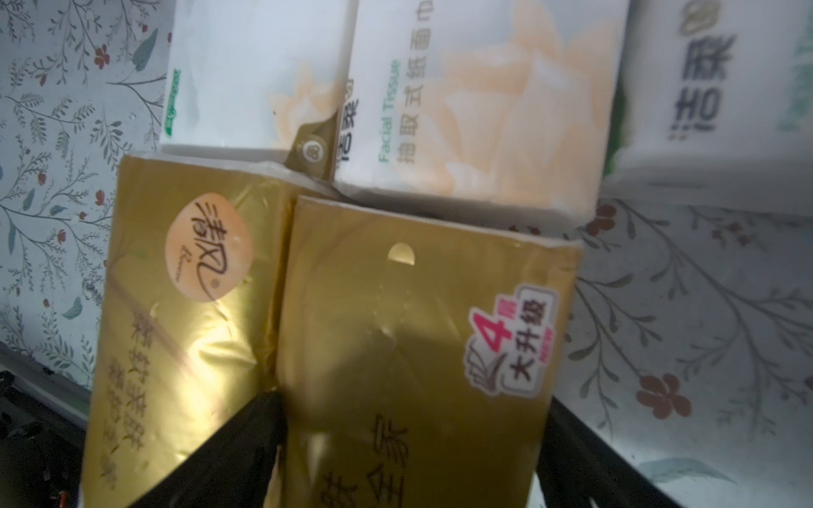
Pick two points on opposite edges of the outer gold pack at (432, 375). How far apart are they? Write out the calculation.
Physical size ≈ 7.6 cm
Edge pixels: (279, 350), (551, 396)
Size in pixels = sqrt((551 - 279)^2 + (396 - 350)^2) = 276 px
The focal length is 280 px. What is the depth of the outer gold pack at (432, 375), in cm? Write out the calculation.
Depth = focal length * physical size / size in pixels = 280 * 7.6 / 276 = 7.7 cm
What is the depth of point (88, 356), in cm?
23.5
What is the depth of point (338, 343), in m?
0.079
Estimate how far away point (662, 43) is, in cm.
7.3
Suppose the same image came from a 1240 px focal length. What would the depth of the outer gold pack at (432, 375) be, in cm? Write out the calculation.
Depth = focal length * physical size / size in pixels = 1240 * 7.6 / 276 = 34.1 cm
